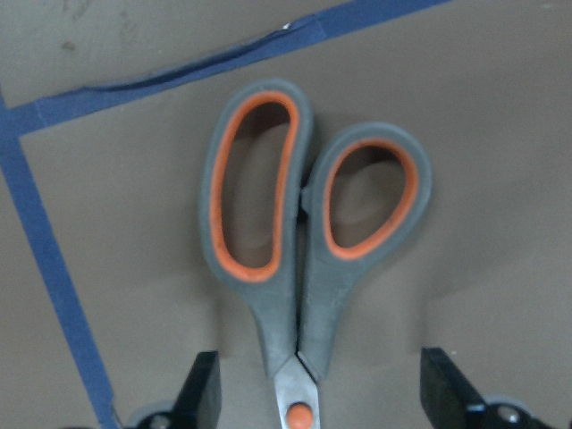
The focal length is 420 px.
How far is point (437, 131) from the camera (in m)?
0.148
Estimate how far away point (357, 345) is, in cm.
15.7
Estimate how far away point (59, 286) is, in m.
0.152
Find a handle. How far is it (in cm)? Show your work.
Location: (266, 288)
Edge pixels: (200, 221), (294, 229)
Span in pixels = √((294 - 200)² + (229 - 221)²) = 94 px
True span ≈ 3.3 cm
Distance from the camera = focal length × true span / span in pixels = 420 × 3.3 / 94 = 14.7 cm
